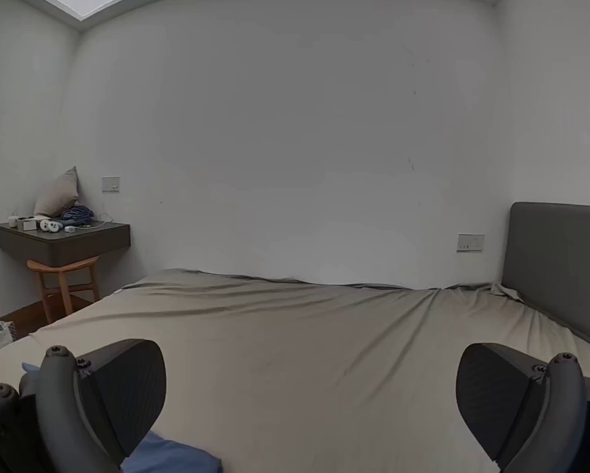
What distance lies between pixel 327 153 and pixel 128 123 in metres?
1.267

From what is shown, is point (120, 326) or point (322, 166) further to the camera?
point (322, 166)

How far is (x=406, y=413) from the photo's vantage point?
1.541ft

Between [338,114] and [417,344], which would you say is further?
[338,114]

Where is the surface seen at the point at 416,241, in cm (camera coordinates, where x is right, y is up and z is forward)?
(62.7, -3.2, 125.5)

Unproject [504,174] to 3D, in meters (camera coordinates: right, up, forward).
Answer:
(1.171, 0.333, 1.120)

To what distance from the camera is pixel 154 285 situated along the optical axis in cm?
114.3

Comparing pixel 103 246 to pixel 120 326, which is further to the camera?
pixel 103 246

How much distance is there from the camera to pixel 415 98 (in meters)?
1.130

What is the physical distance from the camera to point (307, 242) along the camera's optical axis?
52.01 inches

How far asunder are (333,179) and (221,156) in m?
0.600

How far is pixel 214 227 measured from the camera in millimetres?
1371

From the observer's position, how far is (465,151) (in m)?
1.138

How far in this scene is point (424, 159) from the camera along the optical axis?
1.180 m

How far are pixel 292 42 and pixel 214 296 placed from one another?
4.429 ft

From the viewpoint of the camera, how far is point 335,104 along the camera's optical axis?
1192 mm

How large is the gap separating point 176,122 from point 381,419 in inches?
62.78

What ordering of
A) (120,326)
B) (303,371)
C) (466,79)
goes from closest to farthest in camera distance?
(303,371) → (120,326) → (466,79)

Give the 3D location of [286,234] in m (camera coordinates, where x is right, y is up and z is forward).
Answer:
(-0.045, 0.010, 1.327)

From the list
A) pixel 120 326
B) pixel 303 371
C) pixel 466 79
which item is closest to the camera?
pixel 303 371

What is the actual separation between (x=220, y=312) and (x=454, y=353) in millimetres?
839

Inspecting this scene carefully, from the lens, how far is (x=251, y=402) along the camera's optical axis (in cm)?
52.4

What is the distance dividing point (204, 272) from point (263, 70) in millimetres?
1149
